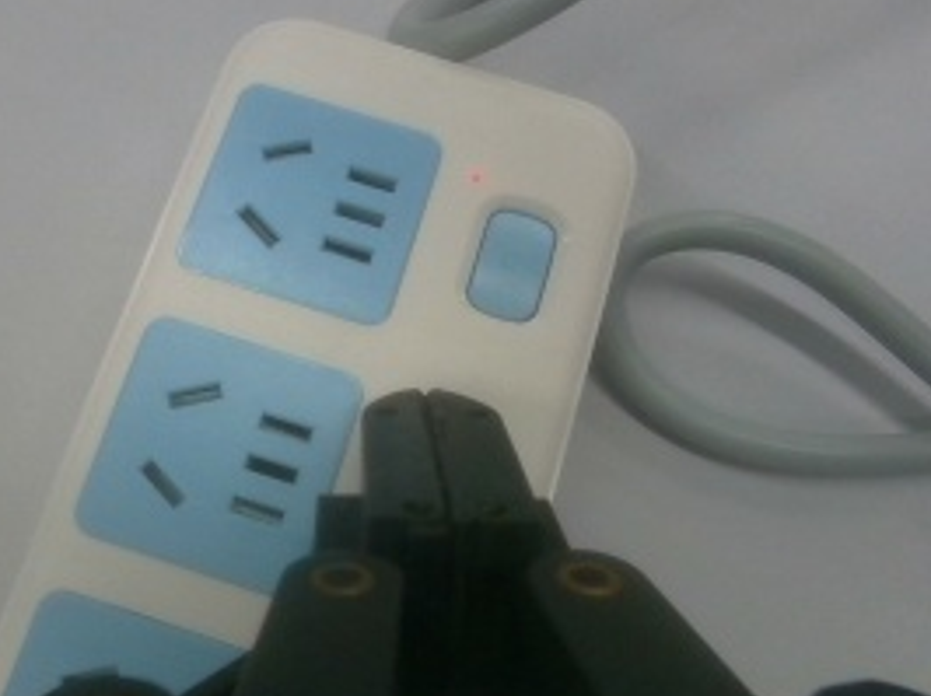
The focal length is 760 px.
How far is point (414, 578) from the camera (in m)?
0.076
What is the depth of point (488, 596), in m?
0.077
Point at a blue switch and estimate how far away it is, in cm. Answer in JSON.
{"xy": [512, 260], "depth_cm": 11.9}
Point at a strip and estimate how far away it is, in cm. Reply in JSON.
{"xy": [530, 372], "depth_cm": 11.6}
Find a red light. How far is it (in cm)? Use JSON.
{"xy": [474, 176], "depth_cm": 12.2}
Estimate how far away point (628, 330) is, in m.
0.140
